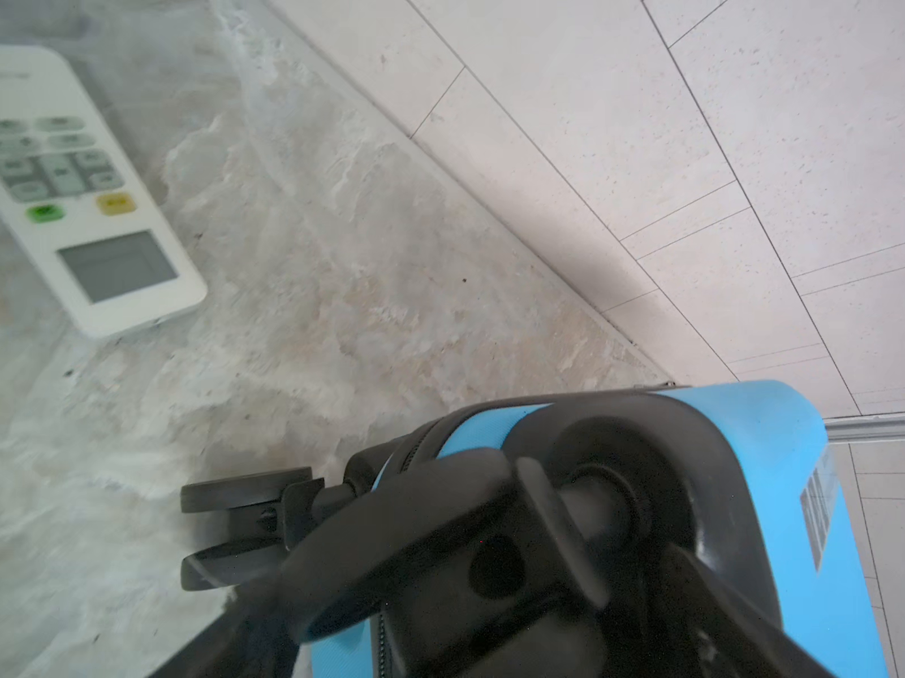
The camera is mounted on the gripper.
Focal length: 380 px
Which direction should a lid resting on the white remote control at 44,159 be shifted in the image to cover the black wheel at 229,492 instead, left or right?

right

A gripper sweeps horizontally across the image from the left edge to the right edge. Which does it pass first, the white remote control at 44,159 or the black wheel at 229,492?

the white remote control

